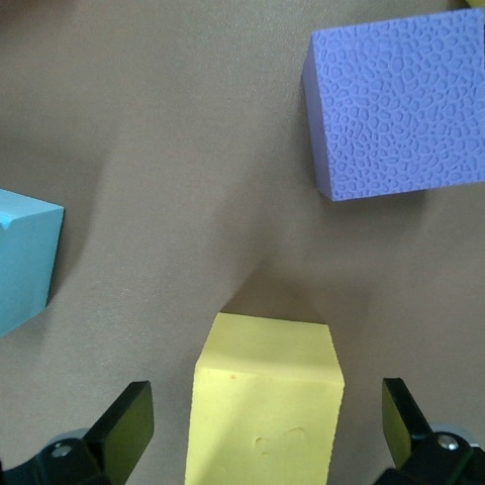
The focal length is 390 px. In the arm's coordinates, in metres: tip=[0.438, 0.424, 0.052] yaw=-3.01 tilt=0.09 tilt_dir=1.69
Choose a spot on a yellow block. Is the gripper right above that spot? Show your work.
Yellow block: at (267, 391)
Where the gripper would land: (267, 386)
Gap right in the picture ~ 0.000 m
Gap up in the picture ~ 0.003 m
Picture right, in the arm's axes = (cos(yaw), sin(yaw)) = (cos(-3.01), sin(-3.01)) = (-0.991, -0.131)
Picture up, in the arm's axes = (-sin(yaw), cos(yaw)) = (0.131, -0.991)
Move = gap right * picture right + gap up * picture up = 0.000 * (-0.991, -0.131) + 0.003 * (0.131, -0.991) = (0.000, -0.003) m
Goal = tip + move = (0.438, 0.424) + (0.000, -0.003) = (0.438, 0.421) m
Length of the move = sqrt(0.000**2 + (-0.003)**2) = 0.003 m
Lined up (within 0.02 m)? 0.003 < 0.02, so yes
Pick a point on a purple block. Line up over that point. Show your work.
Purple block: at (395, 88)
Where the gripper would land: (267, 386)
Gap right in the picture ~ 0.048 m
Gap up in the picture ~ 0.117 m
Picture right, in the arm's axes = (cos(yaw), sin(yaw)) = (cos(-3.01), sin(-3.01)) = (-0.991, -0.131)
Picture up, in the arm's axes = (-sin(yaw), cos(yaw)) = (0.131, -0.991)
Move = gap right * picture right + gap up * picture up = 0.048 * (-0.991, -0.131) + 0.117 * (0.131, -0.991) = (-0.032, -0.122) m
Goal = tip + move = (0.438, 0.424) + (-0.032, -0.122) = (0.406, 0.302) m
Length of the move = sqrt((-0.032)**2 + (-0.122)**2) = 0.126 m
Already lined up (within 0.02 m)? 0.126 >= 0.02, so no
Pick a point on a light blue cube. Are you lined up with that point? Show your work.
Light blue cube: at (13, 227)
Where the gripper would land: (267, 386)
Gap right in the picture ~ -0.106 m
Gap up in the picture ~ 0.067 m
Picture right, in the arm's axes = (cos(yaw), sin(yaw)) = (cos(-3.01), sin(-3.01)) = (-0.991, -0.131)
Picture up, in the arm's axes = (-sin(yaw), cos(yaw)) = (0.131, -0.991)
Move = gap right * picture right + gap up * picture up = -0.106 * (-0.991, -0.131) + 0.067 * (0.131, -0.991) = (0.114, -0.053) m
Goal = tip + move = (0.438, 0.424) + (0.114, -0.053) = (0.552, 0.371) m
Length of the move = sqrt(0.114**2 + (-0.053)**2) = 0.126 m
Lined up (within 0.02 m)? 0.126 >= 0.02, so no
